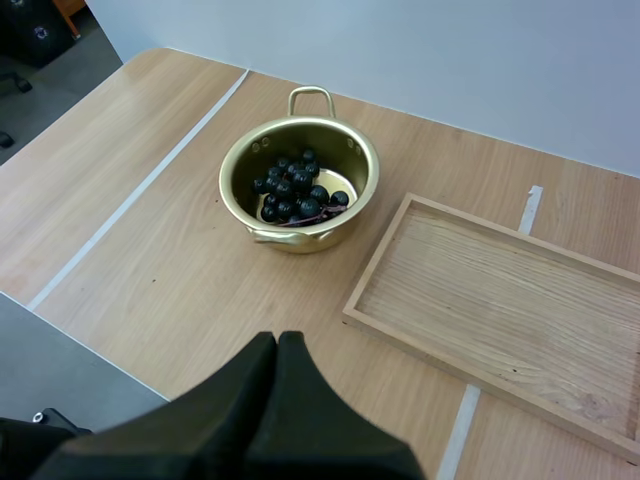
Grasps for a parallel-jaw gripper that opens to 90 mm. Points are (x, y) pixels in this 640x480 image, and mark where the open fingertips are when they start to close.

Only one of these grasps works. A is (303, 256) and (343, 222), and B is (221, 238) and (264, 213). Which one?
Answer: B

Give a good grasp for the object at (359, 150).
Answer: [[221, 208], [292, 176]]

